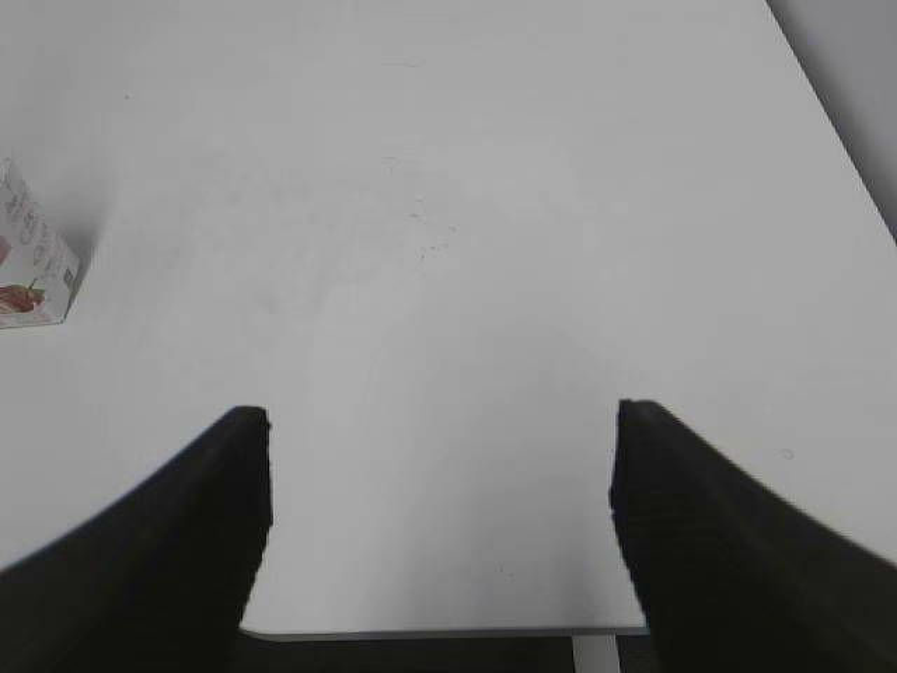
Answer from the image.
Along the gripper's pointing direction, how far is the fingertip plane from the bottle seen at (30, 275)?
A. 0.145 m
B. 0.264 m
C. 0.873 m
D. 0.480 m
B.
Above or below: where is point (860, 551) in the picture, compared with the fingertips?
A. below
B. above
A.
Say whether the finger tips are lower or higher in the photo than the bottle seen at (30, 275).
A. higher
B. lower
B.
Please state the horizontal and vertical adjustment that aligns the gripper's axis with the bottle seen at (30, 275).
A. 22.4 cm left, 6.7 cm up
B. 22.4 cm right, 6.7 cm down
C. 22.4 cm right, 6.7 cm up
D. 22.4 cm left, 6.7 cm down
D.
